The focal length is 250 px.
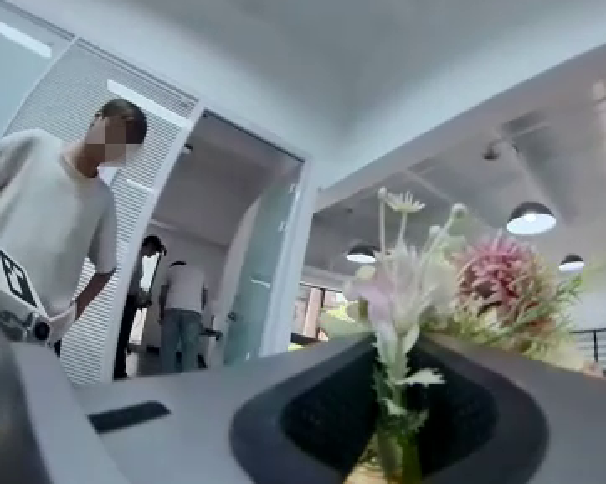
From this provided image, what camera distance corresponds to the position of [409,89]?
4.327ft

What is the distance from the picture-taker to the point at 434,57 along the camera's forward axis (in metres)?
1.187

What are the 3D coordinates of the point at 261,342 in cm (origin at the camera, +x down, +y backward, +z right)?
(59.8, -156.2, -26.3)

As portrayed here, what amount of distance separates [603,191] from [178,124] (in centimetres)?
553.4

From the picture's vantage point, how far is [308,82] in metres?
1.983

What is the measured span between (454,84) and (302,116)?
124.2cm

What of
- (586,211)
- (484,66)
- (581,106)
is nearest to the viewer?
(484,66)

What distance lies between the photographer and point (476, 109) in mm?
810

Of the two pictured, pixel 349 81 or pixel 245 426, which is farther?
pixel 349 81

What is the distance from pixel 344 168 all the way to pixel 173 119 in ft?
3.749

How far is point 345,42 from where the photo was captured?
6.163ft

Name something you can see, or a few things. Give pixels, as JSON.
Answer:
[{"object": "flowers", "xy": [467, 280]}]

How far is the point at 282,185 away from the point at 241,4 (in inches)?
65.89

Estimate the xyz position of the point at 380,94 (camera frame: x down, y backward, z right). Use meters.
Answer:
(-1.110, -1.640, 0.523)

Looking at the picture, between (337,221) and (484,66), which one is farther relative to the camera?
(337,221)

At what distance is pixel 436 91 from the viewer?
1075 mm

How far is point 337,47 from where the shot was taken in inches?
76.92

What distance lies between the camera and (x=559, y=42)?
44.4cm
